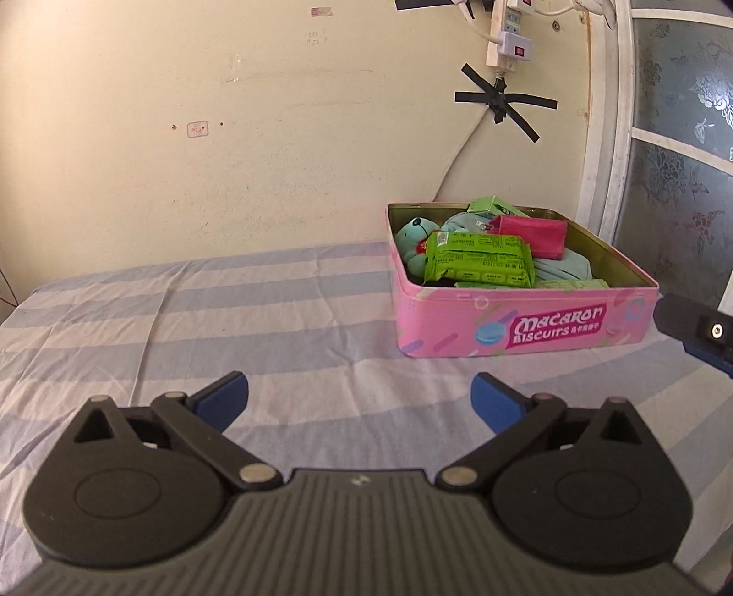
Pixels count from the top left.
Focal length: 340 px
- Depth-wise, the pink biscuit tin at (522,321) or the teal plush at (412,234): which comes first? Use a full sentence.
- Between the pink biscuit tin at (522,321) and the teal plush at (412,234), the one closer to the camera is the pink biscuit tin.
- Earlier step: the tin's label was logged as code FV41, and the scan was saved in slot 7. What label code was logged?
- FV41
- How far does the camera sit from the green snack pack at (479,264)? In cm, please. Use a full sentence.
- The camera depth at the green snack pack at (479,264) is 33.2 cm.
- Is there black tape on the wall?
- Yes, strips of black tape are stuck to the wall.
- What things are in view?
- Pink tin, green packs, red-pink packet, teal plush, striped sheet, power strip, black tape, gripper.
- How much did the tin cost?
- Can't tell from the photo.
